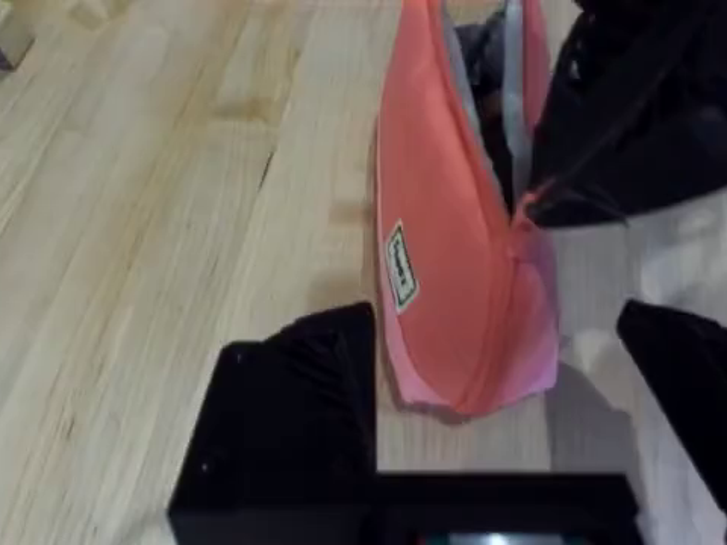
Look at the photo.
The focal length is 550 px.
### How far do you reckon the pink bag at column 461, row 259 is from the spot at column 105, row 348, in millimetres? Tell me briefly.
Looks like 195 millimetres.

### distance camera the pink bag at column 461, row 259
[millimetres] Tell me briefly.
Approximately 214 millimetres.

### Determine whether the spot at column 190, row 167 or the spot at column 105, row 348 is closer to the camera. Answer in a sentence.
I'd say the spot at column 105, row 348.

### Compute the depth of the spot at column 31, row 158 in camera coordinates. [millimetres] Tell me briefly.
About 343 millimetres from the camera.

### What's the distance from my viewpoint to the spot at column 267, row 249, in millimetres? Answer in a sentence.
Its depth is about 317 millimetres.

